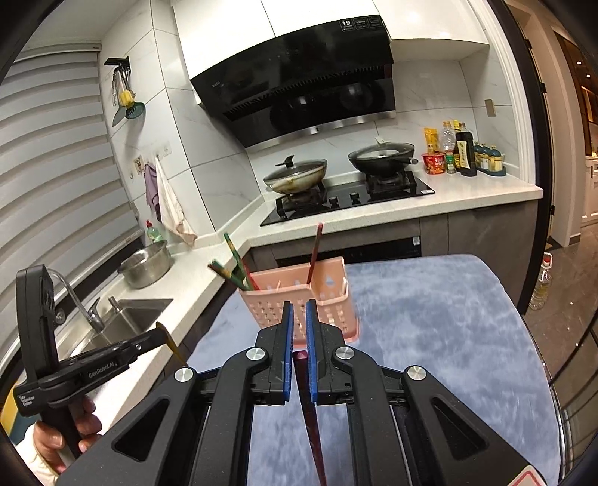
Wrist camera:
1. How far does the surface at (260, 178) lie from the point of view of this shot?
Approx. 141.1 cm.
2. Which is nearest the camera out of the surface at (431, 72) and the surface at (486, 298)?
The surface at (486, 298).
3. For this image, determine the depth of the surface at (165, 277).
Approx. 83.0 cm.
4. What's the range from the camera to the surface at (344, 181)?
Approx. 129.4 cm.
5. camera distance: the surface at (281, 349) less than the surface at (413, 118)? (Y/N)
Y.
